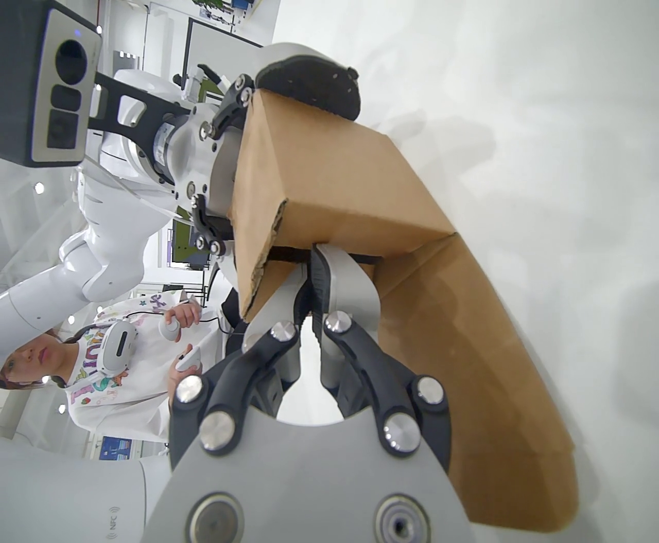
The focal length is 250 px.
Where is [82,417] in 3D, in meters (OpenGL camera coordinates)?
(-0.693, -0.457, -0.629)

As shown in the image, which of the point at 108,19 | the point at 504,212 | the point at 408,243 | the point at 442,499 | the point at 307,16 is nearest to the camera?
the point at 442,499

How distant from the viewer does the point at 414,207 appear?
11.0 centimetres

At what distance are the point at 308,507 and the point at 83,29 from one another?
18.3 cm

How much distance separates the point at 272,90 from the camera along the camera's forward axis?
0.378 ft

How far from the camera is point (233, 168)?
147 mm

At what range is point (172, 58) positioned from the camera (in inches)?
159.78

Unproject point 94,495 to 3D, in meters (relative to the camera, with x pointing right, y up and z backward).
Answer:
(-0.314, -0.327, -0.284)

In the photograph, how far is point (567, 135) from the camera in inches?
2.92

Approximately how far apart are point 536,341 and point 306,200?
9.3cm

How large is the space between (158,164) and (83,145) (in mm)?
68

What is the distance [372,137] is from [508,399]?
0.451ft

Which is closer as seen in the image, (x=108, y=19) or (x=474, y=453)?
(x=474, y=453)

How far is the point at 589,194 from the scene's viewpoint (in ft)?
0.23

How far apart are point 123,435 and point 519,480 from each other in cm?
96.9

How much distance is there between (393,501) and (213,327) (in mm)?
854

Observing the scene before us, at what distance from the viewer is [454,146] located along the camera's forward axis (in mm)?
112

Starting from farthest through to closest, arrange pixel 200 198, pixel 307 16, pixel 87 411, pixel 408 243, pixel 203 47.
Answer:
pixel 203 47, pixel 87 411, pixel 307 16, pixel 200 198, pixel 408 243

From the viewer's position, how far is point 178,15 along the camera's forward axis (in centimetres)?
364.8

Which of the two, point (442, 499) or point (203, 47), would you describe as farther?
point (203, 47)

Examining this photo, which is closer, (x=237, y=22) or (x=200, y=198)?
(x=200, y=198)

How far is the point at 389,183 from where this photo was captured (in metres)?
0.11

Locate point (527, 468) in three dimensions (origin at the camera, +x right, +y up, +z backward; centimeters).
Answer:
(7.0, -7.2, -7.5)
